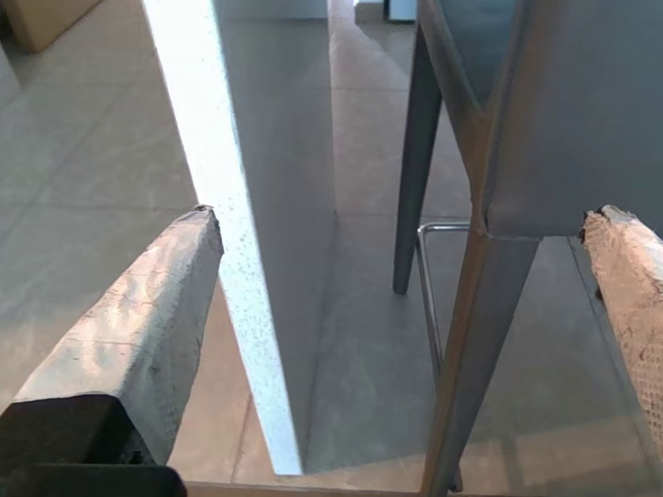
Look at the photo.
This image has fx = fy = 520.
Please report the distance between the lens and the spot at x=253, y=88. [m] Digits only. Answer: 0.359
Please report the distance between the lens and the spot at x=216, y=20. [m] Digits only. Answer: 0.279
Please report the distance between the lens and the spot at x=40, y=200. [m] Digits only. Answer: 1.190
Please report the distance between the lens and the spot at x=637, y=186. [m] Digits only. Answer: 0.264
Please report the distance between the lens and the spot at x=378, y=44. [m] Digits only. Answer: 1.761
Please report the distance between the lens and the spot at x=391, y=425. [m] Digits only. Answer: 0.765
